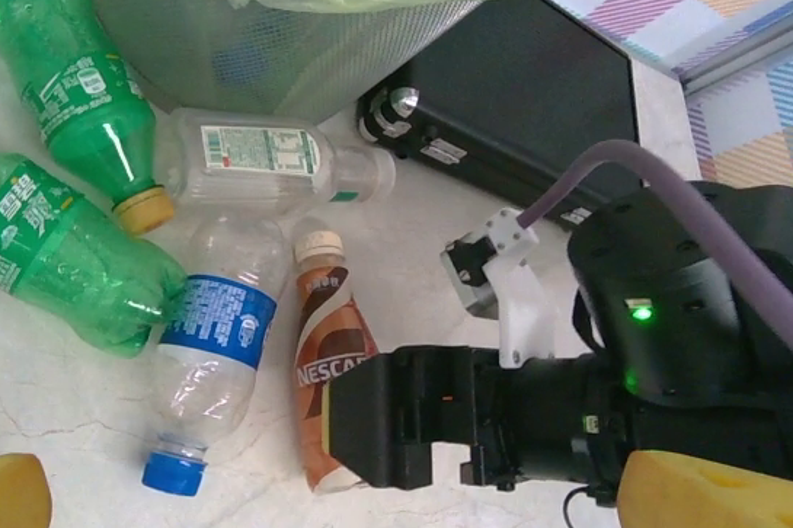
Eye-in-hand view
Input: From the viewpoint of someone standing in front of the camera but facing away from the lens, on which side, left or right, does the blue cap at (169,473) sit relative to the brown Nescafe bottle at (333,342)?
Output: Left
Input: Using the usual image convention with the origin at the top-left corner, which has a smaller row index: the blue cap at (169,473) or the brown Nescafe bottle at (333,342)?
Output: The brown Nescafe bottle
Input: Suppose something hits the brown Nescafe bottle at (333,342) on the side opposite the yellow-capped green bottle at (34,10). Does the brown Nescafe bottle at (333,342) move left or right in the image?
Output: Left
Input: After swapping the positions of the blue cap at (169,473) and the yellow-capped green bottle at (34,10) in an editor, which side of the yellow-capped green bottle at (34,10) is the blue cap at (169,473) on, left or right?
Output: Left
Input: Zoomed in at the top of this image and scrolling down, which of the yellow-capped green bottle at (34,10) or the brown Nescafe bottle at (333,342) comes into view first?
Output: The yellow-capped green bottle
